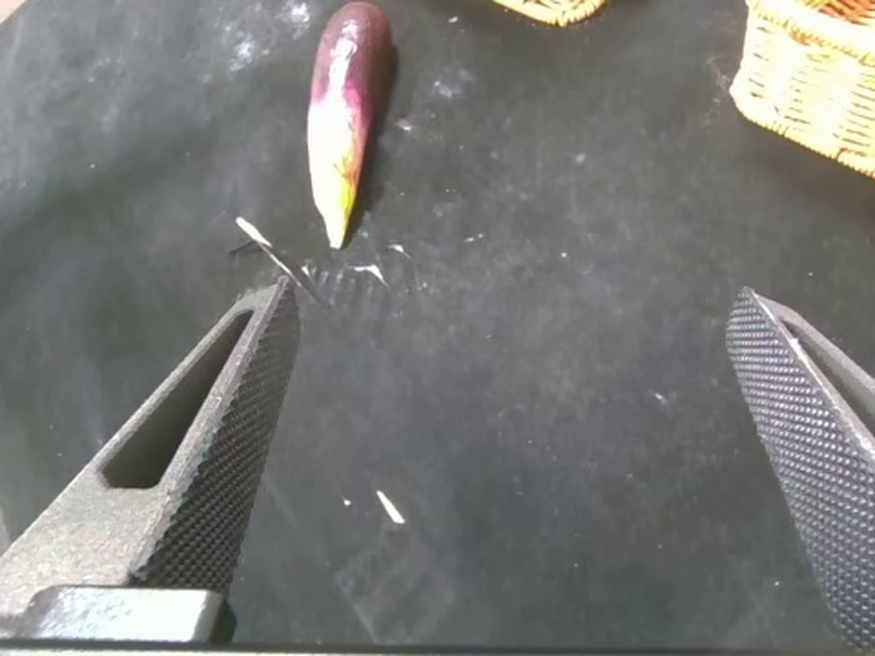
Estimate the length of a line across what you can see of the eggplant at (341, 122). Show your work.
Physical size ≈ 4.3 cm
Edge pixels: (306, 117), (376, 128)
Apparent size = √((376 - 306)² + (128 - 117)²) = 71 px
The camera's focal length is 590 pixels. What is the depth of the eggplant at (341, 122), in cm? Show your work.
Distance = focal length × physical size / apparent size = 590 × 4.3 / 71 = 35.7 cm
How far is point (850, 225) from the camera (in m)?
0.267
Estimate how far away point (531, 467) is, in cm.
27.2
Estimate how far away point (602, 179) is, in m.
0.318
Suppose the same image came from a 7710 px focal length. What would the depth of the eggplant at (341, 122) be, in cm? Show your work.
Distance = focal length × physical size / apparent size = 7710 × 4.3 / 71 = 466.9 cm
